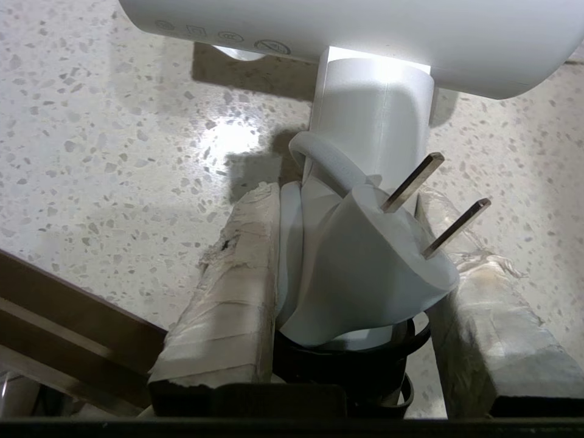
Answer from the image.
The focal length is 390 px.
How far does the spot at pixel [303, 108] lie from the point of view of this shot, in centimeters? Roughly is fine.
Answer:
18
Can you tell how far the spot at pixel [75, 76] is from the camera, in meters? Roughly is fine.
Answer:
0.17
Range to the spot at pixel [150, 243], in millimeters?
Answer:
178
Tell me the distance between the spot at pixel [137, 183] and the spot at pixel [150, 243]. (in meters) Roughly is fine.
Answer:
0.03
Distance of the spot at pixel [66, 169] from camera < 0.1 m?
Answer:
no
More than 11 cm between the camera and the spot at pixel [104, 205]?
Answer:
yes
